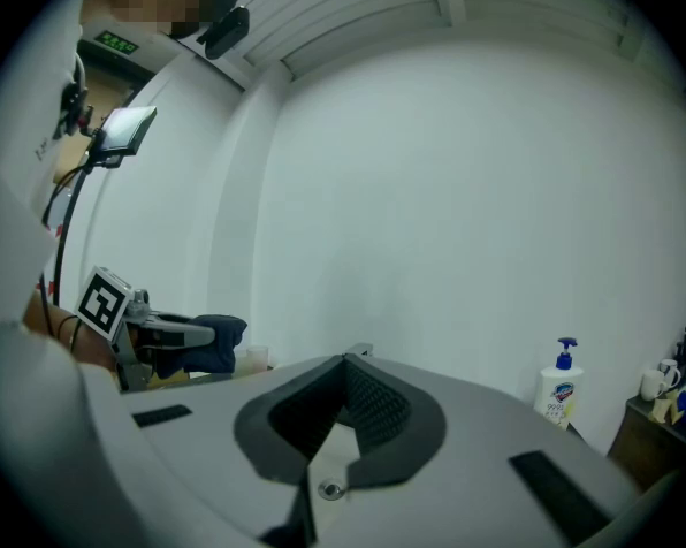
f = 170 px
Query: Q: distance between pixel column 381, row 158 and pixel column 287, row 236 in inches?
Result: 17.9 inches.
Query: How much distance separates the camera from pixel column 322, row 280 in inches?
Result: 22.4 inches.
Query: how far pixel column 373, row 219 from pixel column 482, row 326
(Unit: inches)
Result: 16.6 inches.
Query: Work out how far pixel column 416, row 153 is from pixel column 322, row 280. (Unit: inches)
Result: 20.4 inches.
